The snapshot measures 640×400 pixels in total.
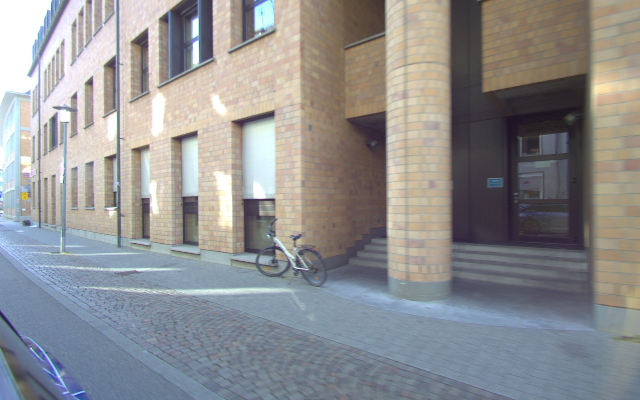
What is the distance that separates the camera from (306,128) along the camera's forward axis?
22.1ft

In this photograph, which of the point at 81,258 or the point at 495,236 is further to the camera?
the point at 81,258

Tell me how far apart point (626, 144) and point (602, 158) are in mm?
242

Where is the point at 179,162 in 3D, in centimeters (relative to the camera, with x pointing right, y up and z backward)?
(-413, 108, -1012)

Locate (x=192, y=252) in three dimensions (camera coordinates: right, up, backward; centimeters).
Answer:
(-330, -140, -892)

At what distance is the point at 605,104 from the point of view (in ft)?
12.5

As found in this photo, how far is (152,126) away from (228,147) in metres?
4.29

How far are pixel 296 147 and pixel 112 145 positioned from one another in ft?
32.8

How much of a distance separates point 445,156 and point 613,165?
6.32ft

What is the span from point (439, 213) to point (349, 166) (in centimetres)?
329

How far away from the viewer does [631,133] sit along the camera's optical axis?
3.65 metres

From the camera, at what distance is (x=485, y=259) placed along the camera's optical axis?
6739 mm

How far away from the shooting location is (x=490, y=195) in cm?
797

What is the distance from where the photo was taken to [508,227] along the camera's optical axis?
765 cm

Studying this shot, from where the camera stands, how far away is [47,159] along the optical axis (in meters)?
23.1

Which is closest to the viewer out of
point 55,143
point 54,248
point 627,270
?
point 627,270

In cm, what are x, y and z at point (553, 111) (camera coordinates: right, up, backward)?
(541, 192, -755)

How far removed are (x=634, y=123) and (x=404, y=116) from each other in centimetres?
263

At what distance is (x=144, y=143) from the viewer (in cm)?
1107

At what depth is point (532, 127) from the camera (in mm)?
9310

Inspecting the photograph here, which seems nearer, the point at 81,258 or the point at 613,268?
the point at 613,268

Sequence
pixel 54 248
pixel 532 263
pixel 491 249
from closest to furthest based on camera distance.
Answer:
pixel 532 263, pixel 491 249, pixel 54 248

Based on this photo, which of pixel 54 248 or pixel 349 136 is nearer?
pixel 349 136
